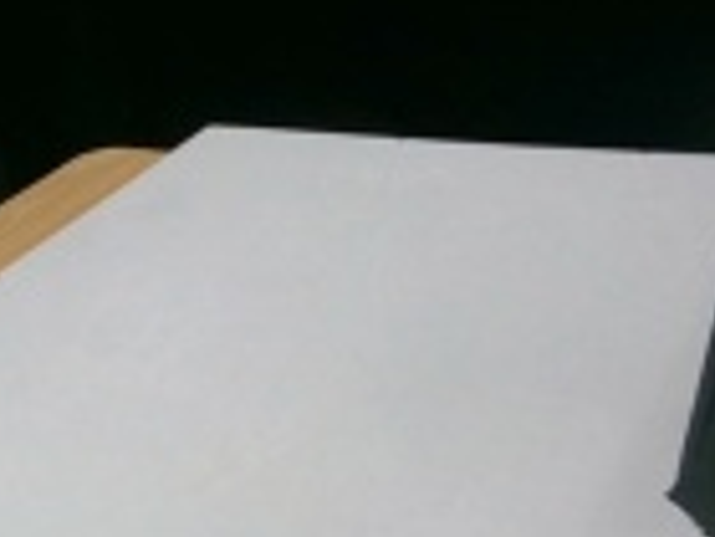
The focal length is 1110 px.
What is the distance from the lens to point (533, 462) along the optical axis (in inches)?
14.97

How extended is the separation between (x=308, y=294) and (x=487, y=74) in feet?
2.75

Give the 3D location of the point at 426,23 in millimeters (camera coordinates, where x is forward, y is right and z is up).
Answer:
(1307, 69, 272)

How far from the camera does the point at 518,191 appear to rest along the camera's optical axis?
0.56 meters

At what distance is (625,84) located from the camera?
1.19 metres

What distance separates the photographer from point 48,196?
2.200 feet

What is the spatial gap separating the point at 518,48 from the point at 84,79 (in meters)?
0.65

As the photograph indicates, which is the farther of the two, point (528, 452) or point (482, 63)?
point (482, 63)

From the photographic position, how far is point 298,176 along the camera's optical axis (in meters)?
0.61

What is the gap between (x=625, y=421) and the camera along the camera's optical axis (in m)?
0.40

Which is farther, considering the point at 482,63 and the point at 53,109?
the point at 53,109

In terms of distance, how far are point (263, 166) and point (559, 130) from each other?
26.97 inches

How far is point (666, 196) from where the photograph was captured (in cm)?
54.3

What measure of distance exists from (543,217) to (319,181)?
0.405ft

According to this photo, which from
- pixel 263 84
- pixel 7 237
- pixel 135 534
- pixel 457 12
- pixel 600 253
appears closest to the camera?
pixel 135 534

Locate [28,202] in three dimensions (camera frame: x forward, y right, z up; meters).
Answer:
(0.669, -0.203, 0.042)

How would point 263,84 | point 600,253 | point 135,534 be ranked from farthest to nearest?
1. point 263,84
2. point 600,253
3. point 135,534

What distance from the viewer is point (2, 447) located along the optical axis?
1.336 ft

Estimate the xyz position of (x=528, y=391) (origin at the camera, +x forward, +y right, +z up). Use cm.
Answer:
(41.6, 5.8, -4.4)

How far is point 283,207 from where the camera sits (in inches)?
22.83

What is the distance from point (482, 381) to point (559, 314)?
0.176 ft

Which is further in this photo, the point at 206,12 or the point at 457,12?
the point at 206,12

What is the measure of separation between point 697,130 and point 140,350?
0.83 m
